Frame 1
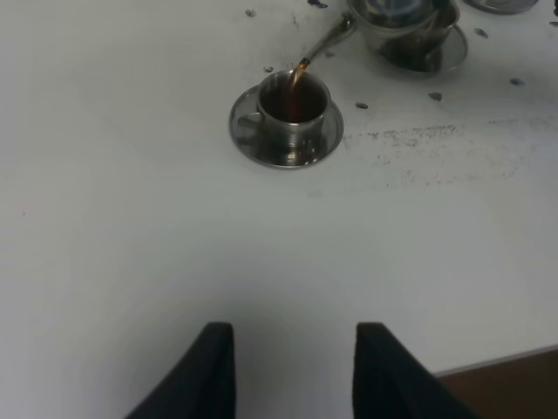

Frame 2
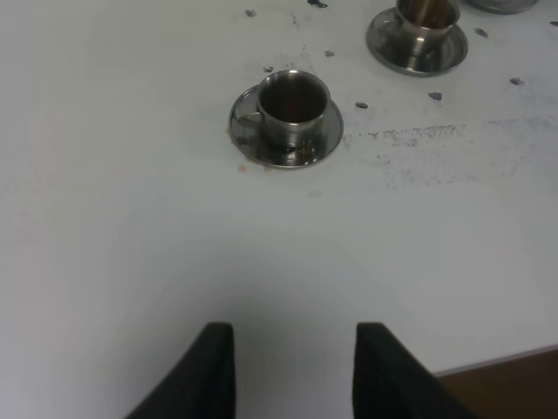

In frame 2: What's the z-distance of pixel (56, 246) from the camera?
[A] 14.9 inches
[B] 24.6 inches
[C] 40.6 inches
A

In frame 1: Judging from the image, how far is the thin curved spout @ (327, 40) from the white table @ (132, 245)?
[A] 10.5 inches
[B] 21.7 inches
A

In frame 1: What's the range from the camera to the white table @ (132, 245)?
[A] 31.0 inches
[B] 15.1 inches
B

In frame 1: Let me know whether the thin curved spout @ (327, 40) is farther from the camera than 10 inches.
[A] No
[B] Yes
B

